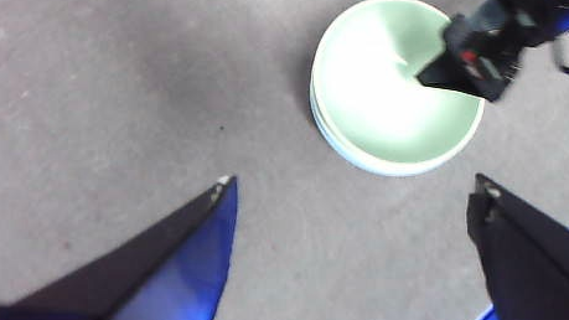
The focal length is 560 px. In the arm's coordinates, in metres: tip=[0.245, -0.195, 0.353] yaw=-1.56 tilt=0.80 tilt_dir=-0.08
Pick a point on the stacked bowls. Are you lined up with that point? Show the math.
Stacked bowls: pixel (378, 92)
Going straight down, the gripper lands at: (319, 300)
Offset right in the image: about 0.049 m
Offset up in the image: about 0.171 m
Image right, in the arm's axes = (cos(yaw), sin(yaw)) = (cos(-1.56), sin(-1.56)) = (0.011, -1.000)
Image up, in the arm's axes = (-sin(yaw), cos(yaw)) = (1.000, 0.011)
Move = offset right * image right + offset up * image up = 0.049 * (0.011, -1.000) + 0.171 * (1.000, 0.011) = (0.172, -0.047) m
Goal = tip + move = (0.245, -0.195) + (0.172, -0.047) = (0.417, -0.242) m
Distance to move = sqrt(0.172^2 + (-0.047)^2) = 0.178 m
Lined up (within 0.02 m)? 0.178 >= 0.02, so no
